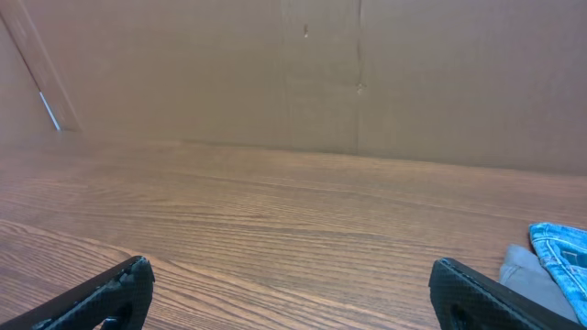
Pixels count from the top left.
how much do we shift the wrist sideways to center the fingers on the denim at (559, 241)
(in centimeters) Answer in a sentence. The lateral shift required before the jaws line up with the denim at (559, 241) is 30.1 cm right.
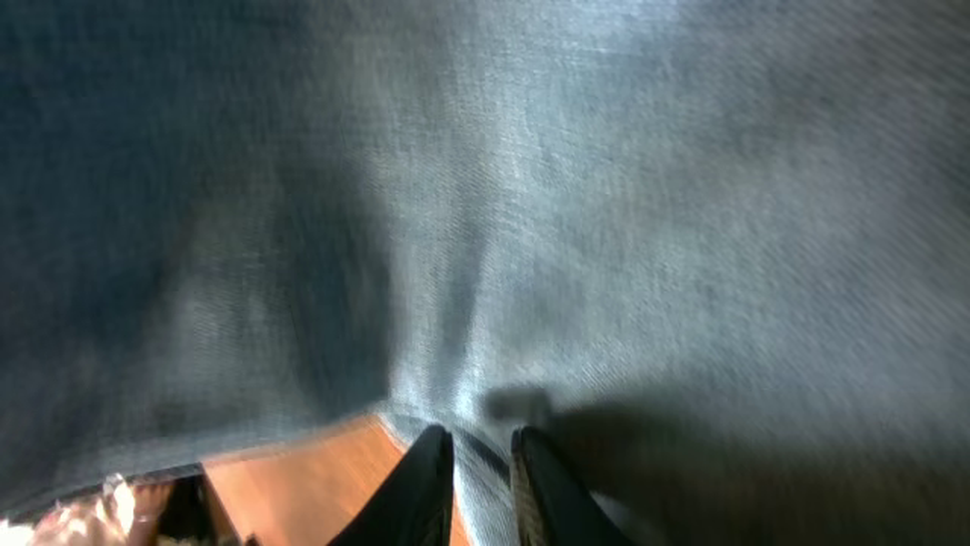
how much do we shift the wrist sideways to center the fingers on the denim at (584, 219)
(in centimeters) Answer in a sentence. The lateral shift required before the jaws line up with the denim at (584, 219) is 1.8 cm right.
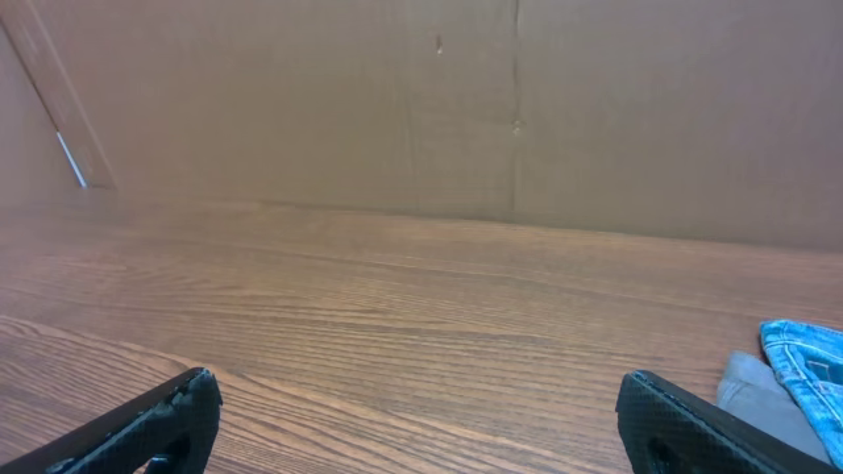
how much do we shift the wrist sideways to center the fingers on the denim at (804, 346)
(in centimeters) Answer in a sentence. The lateral shift required before the jaws line up with the denim at (804, 346) is 30.2 cm right.
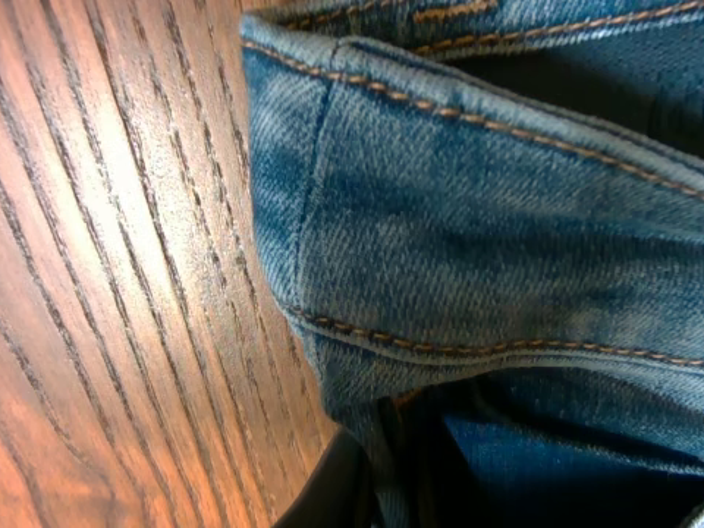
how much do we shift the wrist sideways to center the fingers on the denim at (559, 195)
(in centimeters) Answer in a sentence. The lateral shift required before the jaws line up with the denim at (559, 195) is 2.5 cm right.
